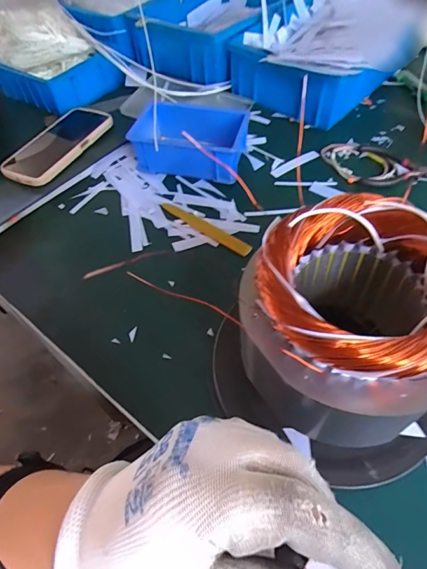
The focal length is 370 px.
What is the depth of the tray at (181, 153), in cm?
49.8
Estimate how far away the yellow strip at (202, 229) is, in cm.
44.5
